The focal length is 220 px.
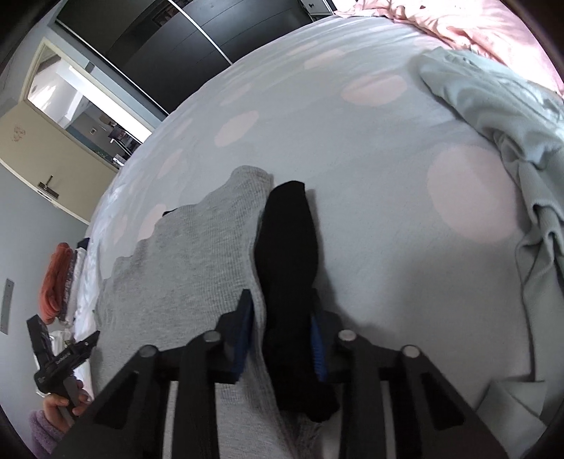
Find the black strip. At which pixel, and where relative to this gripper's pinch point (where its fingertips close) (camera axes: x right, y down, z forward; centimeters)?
(287,240), offset (0.3, -3.5, -0.6)

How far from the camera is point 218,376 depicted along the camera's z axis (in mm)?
62

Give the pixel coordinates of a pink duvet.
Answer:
(458,28)

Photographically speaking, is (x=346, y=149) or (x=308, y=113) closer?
(x=346, y=149)

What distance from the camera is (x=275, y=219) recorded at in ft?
0.434

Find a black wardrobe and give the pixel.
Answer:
(158, 31)

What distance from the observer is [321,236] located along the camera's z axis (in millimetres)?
128

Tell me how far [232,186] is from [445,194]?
158 mm

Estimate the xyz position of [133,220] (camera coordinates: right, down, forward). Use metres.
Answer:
(-0.270, -0.032, 0.332)

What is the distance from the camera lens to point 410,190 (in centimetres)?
10.9

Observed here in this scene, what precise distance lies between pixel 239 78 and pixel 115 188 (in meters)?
0.635

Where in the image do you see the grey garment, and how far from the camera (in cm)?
(197, 254), 16.5 cm

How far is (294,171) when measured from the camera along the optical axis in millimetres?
164

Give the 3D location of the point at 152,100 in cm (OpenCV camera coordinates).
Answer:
(-106.0, -114.6, 129.6)

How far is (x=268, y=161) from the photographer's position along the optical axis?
0.609 ft

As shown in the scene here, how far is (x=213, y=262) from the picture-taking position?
15.2 cm

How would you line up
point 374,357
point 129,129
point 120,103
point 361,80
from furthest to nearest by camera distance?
point 129,129 > point 120,103 > point 361,80 > point 374,357

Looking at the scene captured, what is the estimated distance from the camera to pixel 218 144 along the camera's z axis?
0.261 meters

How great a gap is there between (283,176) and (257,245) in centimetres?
6.8

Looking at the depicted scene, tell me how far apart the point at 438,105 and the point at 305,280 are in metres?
0.177

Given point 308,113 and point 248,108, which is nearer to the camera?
point 308,113
